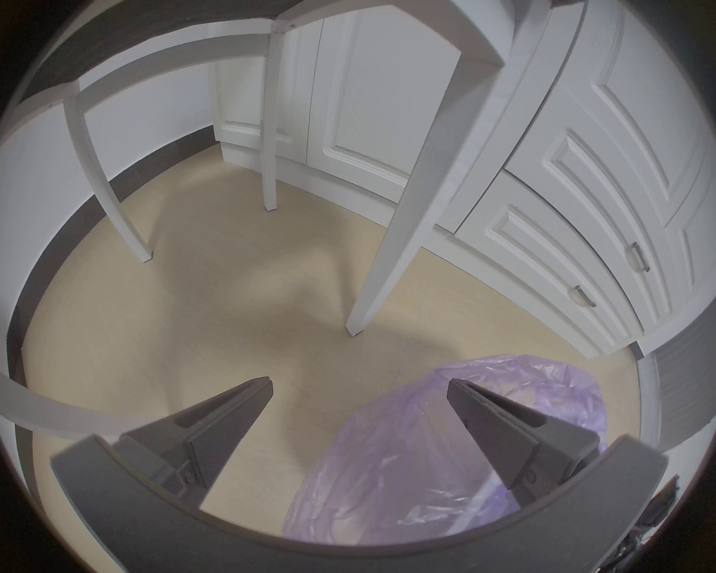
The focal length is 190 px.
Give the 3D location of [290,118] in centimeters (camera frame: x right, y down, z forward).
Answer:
(-15.6, -39.3, 34.7)

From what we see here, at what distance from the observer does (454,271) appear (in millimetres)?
469

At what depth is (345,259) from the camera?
0.413 meters

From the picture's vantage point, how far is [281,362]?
10.99 inches

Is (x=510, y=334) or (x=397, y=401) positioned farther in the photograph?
(x=510, y=334)

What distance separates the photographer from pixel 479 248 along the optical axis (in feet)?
1.312

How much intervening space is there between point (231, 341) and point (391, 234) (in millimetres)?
294

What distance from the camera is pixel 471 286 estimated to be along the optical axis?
1.503 ft

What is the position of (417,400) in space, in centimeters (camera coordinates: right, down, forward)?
(10.1, 19.0, 29.0)

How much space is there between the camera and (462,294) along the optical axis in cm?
43.4

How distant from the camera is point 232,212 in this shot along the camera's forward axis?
0.419m

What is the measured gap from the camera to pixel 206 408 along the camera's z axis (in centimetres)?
5.1

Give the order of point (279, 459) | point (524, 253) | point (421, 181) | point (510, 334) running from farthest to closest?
1. point (510, 334)
2. point (524, 253)
3. point (279, 459)
4. point (421, 181)

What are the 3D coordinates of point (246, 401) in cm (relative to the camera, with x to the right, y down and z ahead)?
(-4.8, 4.9, 6.9)

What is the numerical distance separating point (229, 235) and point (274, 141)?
0.734 ft

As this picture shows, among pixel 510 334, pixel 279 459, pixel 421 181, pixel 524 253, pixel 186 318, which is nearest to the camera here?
pixel 421 181

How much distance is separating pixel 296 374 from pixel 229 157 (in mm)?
727

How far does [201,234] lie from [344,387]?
45.3 centimetres

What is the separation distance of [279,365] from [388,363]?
7.00 inches

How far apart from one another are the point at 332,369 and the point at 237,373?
151mm

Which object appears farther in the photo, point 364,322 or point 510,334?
point 510,334

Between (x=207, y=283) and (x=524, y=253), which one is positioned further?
(x=524, y=253)

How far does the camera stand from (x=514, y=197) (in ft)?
0.931
